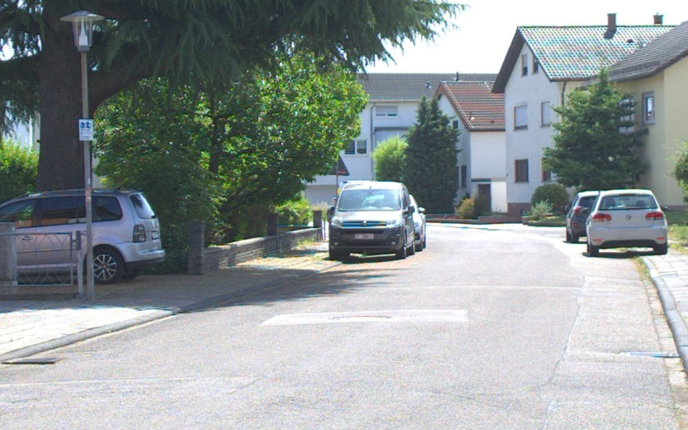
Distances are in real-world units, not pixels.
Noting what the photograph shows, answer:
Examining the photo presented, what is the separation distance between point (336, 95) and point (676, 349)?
100ft

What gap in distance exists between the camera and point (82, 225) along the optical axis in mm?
35666

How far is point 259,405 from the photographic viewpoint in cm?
1445

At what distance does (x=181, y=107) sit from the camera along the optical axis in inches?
2020

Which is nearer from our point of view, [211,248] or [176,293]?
[176,293]

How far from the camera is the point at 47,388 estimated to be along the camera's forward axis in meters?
16.5

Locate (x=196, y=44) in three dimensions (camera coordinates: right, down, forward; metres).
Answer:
(-2.46, -2.83, 34.25)

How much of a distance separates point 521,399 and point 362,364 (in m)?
2.89

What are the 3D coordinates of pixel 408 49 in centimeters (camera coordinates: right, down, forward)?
(131, -337, 4242)

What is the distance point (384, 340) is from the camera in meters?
20.5

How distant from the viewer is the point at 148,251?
117 ft

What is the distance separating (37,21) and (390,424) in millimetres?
21212

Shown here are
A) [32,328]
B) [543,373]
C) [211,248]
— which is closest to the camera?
[543,373]

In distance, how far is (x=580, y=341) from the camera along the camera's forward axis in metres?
20.7

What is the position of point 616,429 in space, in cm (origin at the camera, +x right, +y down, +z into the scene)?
(176, 138, 1337)

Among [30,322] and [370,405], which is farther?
[30,322]

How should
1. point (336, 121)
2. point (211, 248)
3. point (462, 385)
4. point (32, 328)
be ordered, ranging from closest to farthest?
1. point (462, 385)
2. point (32, 328)
3. point (211, 248)
4. point (336, 121)

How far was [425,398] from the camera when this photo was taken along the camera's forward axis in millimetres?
15128

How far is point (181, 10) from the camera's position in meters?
33.4

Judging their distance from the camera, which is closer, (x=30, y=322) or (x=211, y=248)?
(x=30, y=322)

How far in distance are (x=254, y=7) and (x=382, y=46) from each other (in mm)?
3424

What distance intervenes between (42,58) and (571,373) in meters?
26.2

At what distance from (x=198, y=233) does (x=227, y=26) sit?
28.9 feet
